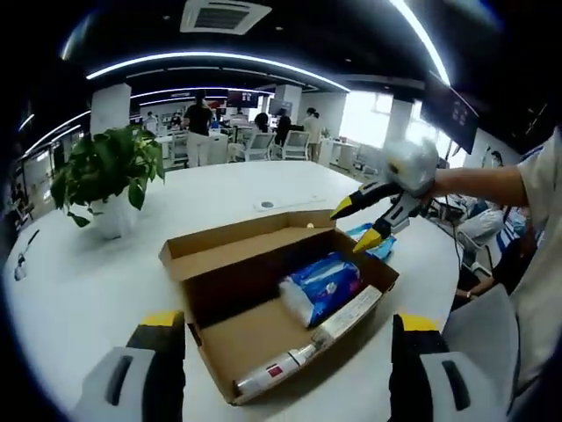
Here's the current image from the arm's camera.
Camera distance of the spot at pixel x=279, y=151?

2.90m

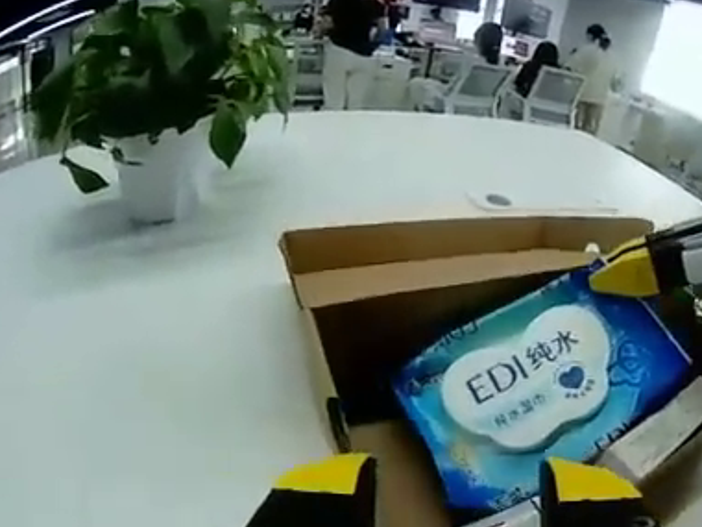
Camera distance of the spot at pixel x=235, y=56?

0.42m

